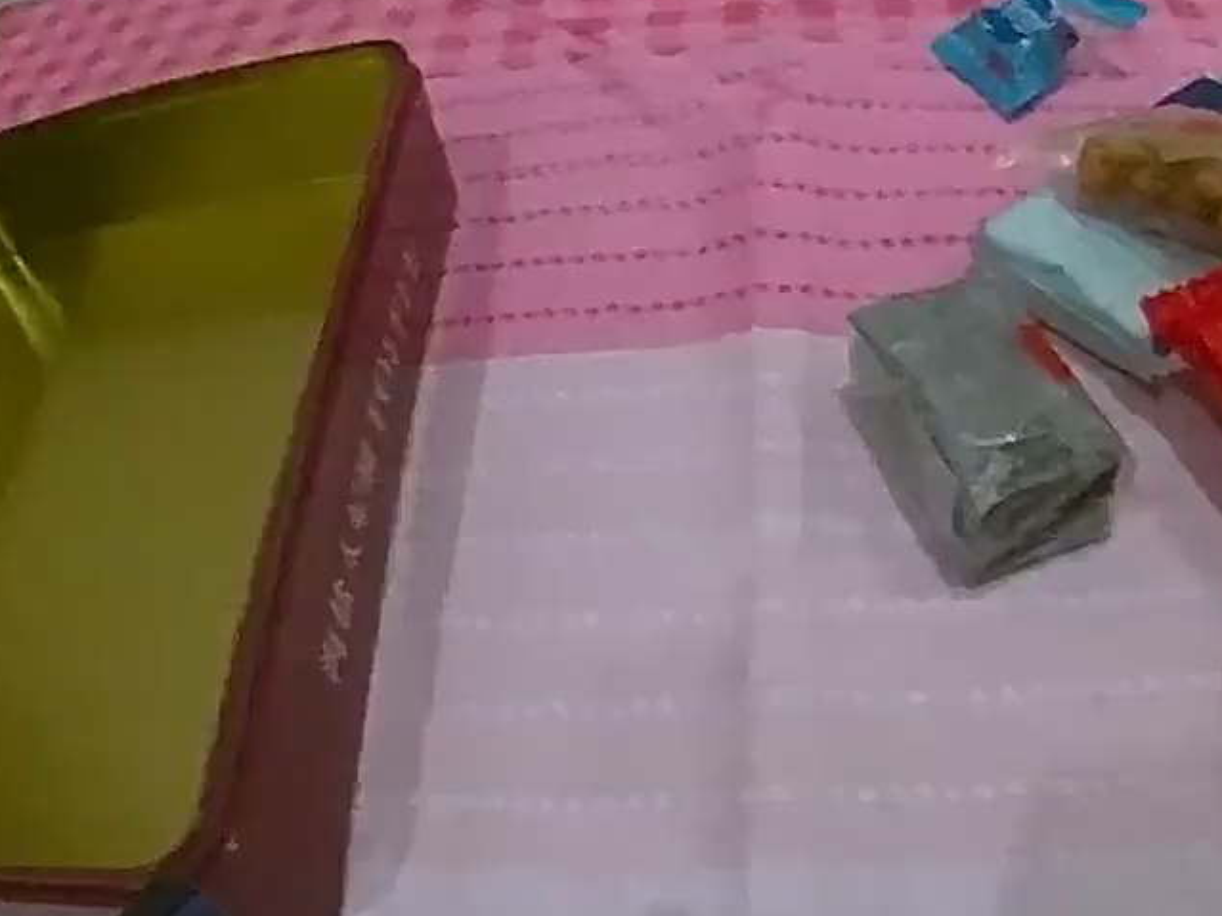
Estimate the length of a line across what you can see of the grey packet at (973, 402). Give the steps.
Actual size ≈ 6.3 cm
Edges: (918, 293), (1051, 554)
Apparent size = √((1051 − 918)² + (554 − 293)²) = 293 px
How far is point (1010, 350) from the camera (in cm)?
23.8
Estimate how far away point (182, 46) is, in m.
0.415
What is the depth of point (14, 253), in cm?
33.7
